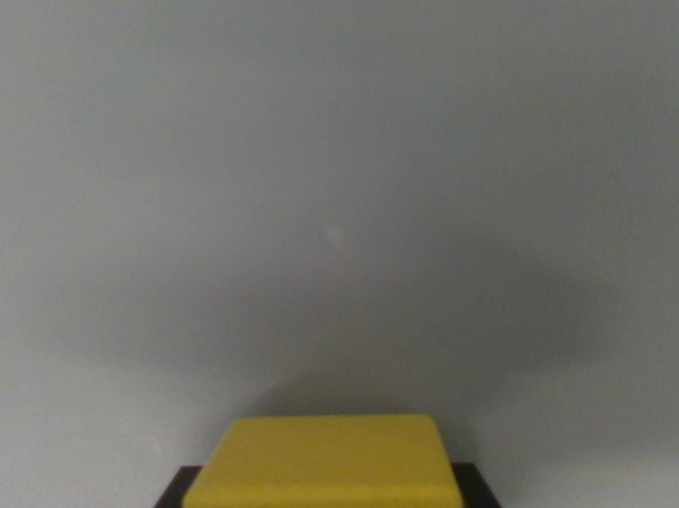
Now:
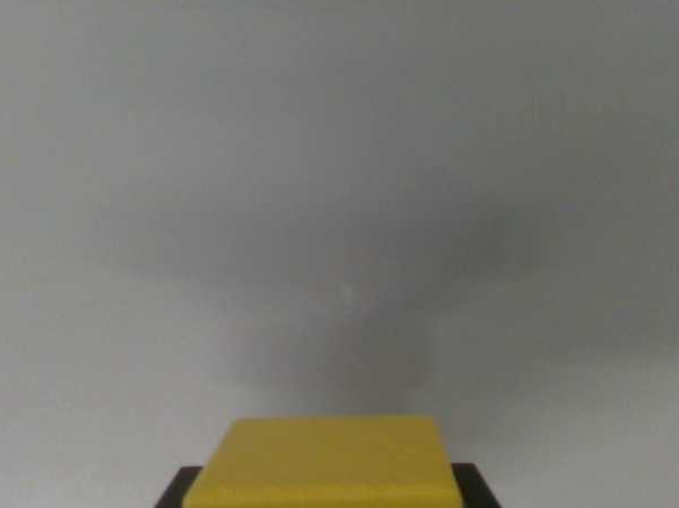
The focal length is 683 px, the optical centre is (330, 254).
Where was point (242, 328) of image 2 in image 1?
[209, 279]
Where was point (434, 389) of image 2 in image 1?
[444, 354]
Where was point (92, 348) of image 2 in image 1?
[24, 304]
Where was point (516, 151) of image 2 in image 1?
[546, 59]
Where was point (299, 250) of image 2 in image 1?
[277, 184]
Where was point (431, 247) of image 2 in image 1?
[440, 179]
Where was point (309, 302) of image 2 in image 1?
[290, 247]
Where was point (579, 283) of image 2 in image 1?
[623, 222]
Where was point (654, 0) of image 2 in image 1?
out of view
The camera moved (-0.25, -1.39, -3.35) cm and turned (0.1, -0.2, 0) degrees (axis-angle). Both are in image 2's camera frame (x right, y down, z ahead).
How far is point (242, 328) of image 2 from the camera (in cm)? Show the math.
In image 1: (209, 279)
Lens distortion: small
Without the rotation = (209, 279) rotated by (-0.1, 0.2, 0) degrees = (211, 280)
Parallax in y = 280 - 328 = -48 px
Pixels from centre = 280 - 254 = 26 px
Depth = (focal length * move down - pixels from centre * move ahead) / parallax = (683 * (-1.39) - 26 * (-3.35)) / (-48) = (-949.37 - (-87.1)) / (-48) = -862.27 / (-48) = 18.0 cm
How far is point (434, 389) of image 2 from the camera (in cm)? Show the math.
In image 1: (444, 354)
Lens distortion: small
Without the rotation = (444, 354) rotated by (-0.1, 0.2, 0) degrees = (446, 355)
Parallax in y = 355 - 389 = -34 px
Pixels from centre = 355 - 254 = 101 px
Depth = (focal length * move down - pixels from centre * move ahead) / parallax = (683 * (-1.39) - 101 * (-3.35)) / (-34) = (-949.37 - (-338.35)) / (-34) = -611.02 / (-34) = 18.0 cm
